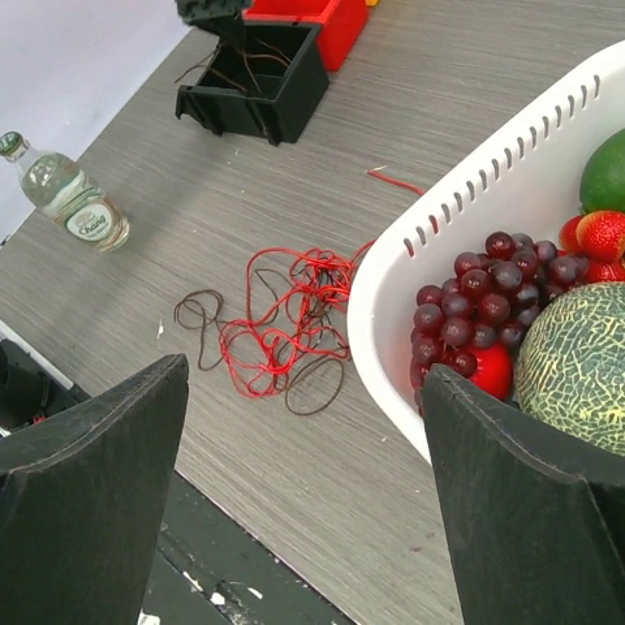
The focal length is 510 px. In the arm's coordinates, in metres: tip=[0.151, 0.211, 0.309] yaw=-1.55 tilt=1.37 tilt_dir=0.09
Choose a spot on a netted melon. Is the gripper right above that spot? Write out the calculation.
Netted melon: at (617, 367)
Where the gripper would land: (429, 501)
Error right in the image: about 0.126 m
Error up in the image: about 0.050 m
Image right, in the arm's axes = (cos(yaw), sin(yaw)) = (cos(-1.55), sin(-1.55)) = (0.021, -1.000)
Image up, in the arm's axes = (-sin(yaw), cos(yaw)) = (1.000, 0.021)
Move = error right * image right + error up * image up = 0.126 * (0.021, -1.000) + 0.050 * (1.000, 0.021) = (0.053, -0.125) m
Target = tip + move = (0.151, 0.211) + (0.053, -0.125) = (0.204, 0.086) m
Length of the move = sqrt(0.053^2 + (-0.125)^2) = 0.136 m
Lined up (within 0.02 m)? 0.136 >= 0.02, so no
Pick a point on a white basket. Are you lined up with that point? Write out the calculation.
White basket: at (516, 185)
Where the gripper would land: (429, 501)
Error right in the image: about 0.097 m
Error up in the image: about 0.199 m
Image right, in the arm's axes = (cos(yaw), sin(yaw)) = (cos(-1.55), sin(-1.55)) = (0.021, -1.000)
Image up, in the arm's axes = (-sin(yaw), cos(yaw)) = (1.000, 0.021)
Move = error right * image right + error up * image up = 0.097 * (0.021, -1.000) + 0.199 * (1.000, 0.021) = (0.201, -0.093) m
Target = tip + move = (0.151, 0.211) + (0.201, -0.093) = (0.352, 0.118) m
Length of the move = sqrt(0.201^2 + (-0.093)^2) = 0.221 m
Lined up (within 0.02 m)? 0.221 >= 0.02, so no
